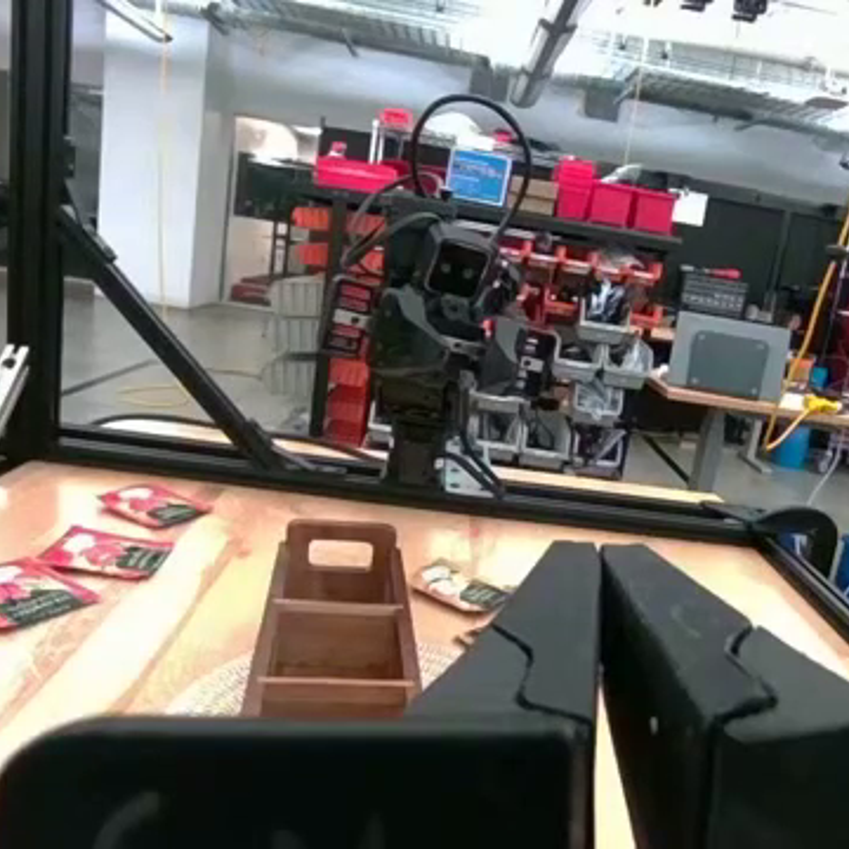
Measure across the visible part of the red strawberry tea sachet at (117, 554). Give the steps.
Physical span: about 8.2 cm
Endpoints: (52, 545), (164, 561)
Span in pixels = sqrt((164 - 52)^2 + (561 - 545)^2) = 113 px
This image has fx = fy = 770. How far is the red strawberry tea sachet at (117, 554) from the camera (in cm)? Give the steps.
Depth = focal length * physical span / span in pixels = 770 * 8.2 / 113 = 55.9 cm
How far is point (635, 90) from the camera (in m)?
4.663
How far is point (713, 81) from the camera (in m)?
4.596
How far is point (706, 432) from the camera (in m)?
2.593
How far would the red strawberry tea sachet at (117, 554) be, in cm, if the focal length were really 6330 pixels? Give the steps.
Depth = focal length * physical span / span in pixels = 6330 * 8.2 / 113 = 459.3 cm
